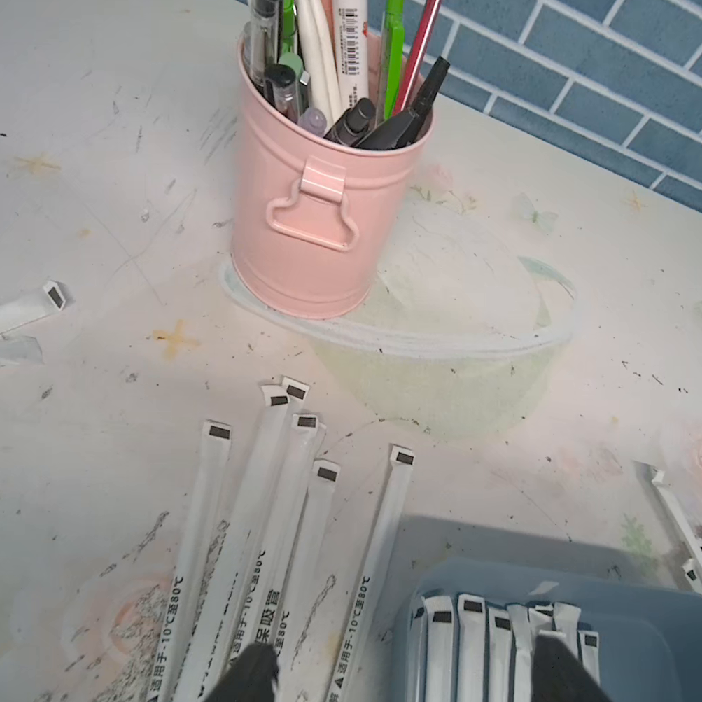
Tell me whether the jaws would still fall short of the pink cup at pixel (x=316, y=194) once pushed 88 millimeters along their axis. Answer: Yes.
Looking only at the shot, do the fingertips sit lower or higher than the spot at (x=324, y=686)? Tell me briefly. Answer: In the shot, the fingertips appear higher than the spot at (x=324, y=686).
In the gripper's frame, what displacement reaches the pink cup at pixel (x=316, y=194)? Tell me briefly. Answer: You'd move 38 millimeters left, 62 millimeters up and 161 millimeters forward.
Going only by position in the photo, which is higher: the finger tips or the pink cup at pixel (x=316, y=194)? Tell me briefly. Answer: In the photo, the pink cup at pixel (x=316, y=194) appears higher than the finger tips.
